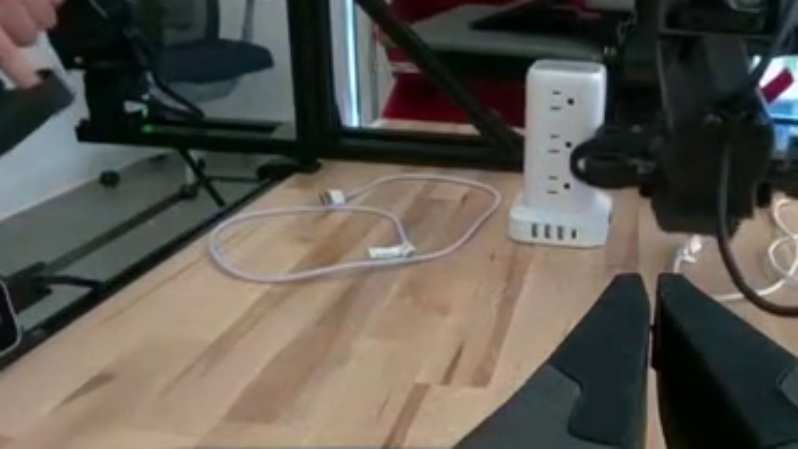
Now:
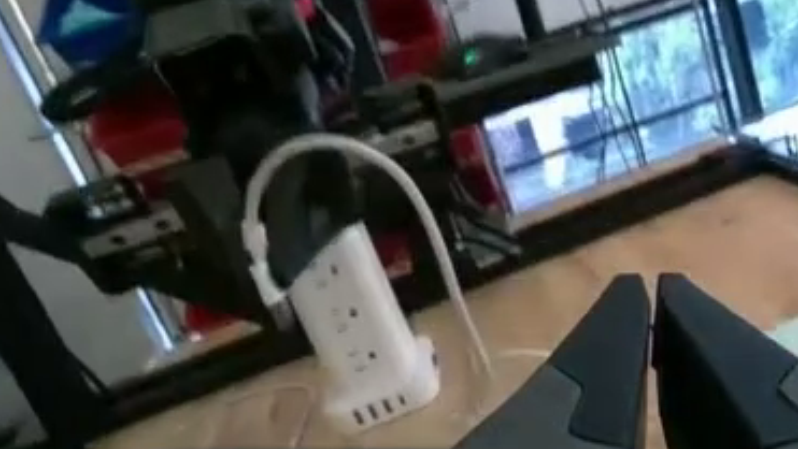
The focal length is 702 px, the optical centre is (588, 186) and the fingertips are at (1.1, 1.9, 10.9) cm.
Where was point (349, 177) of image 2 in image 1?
[617, 27]
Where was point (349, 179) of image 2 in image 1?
[616, 29]
